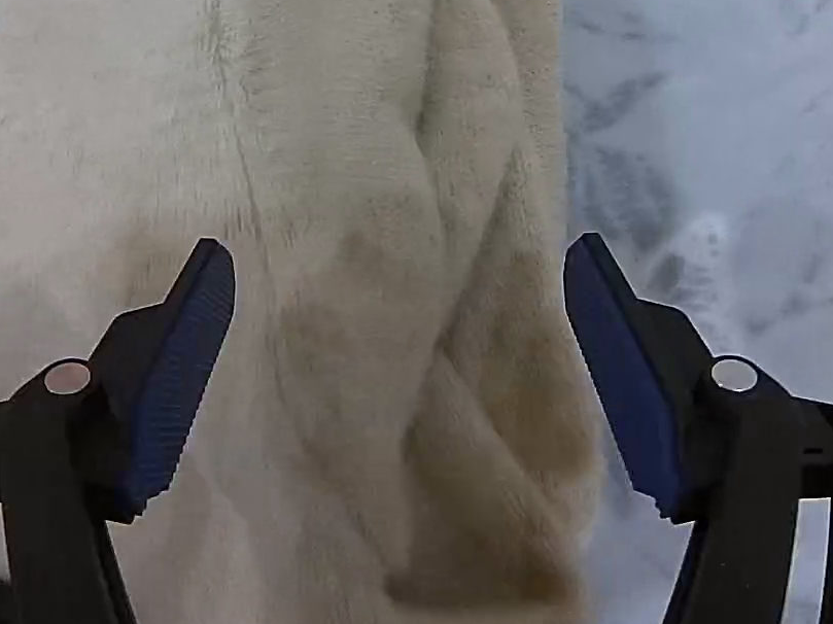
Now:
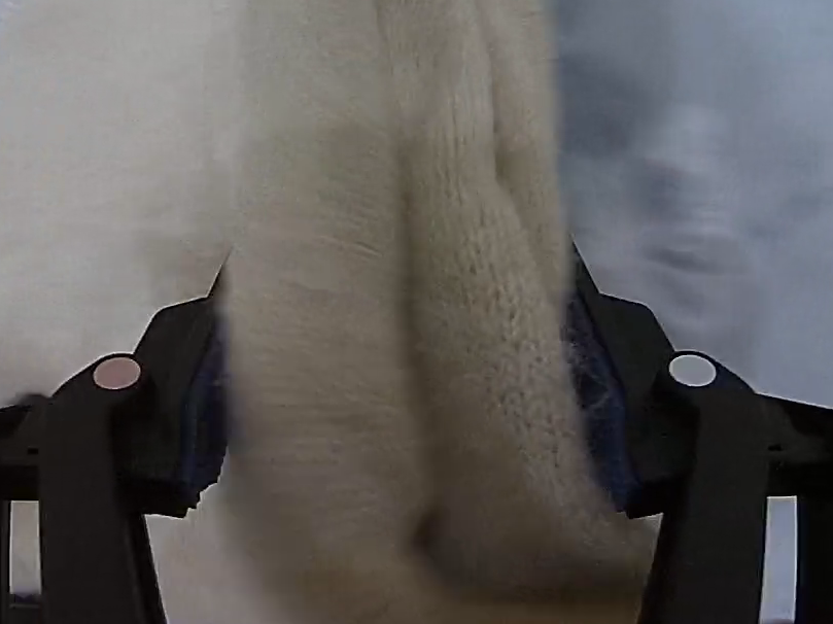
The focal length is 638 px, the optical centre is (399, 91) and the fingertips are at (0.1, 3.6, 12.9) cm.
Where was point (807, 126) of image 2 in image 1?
[803, 242]
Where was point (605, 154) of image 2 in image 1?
[624, 238]
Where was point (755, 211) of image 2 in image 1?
[747, 304]
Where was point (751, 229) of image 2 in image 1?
[740, 317]
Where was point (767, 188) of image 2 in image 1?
[761, 287]
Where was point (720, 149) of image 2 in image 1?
[720, 249]
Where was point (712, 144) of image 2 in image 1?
[713, 244]
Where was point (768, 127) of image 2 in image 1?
[771, 238]
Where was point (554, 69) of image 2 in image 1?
[578, 168]
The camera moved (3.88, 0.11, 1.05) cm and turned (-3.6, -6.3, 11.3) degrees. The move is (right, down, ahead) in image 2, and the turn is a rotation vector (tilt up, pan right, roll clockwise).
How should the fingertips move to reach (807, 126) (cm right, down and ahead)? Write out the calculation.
Same point in image 1: (803, 242)
Lens distortion: too large to triangulate
Depth by eye ≈ 12.9 cm
Right of the camera ≈ 9.7 cm
Down from the camera ≈ 0.8 cm
From the fingertips = (right, down, depth) − fingertips = (9.7, 0.8, 12.9) − (0.1, 3.6, 12.9) = (9.6, -2.8, 0.0) cm
Between the fingers? no
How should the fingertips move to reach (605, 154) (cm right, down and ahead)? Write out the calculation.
Same point in image 1: (624, 238)
Lens distortion: too large to triangulate
Depth by eye ≈ 15.4 cm
Right of the camera ≈ 5.2 cm
Down from the camera ≈ 1.6 cm
From the fingertips = (right, down, depth) − fingertips = (5.2, 1.6, 15.4) − (0.1, 3.6, 12.9) = (5.1, -2.0, 2.5) cm
Between the fingers? no
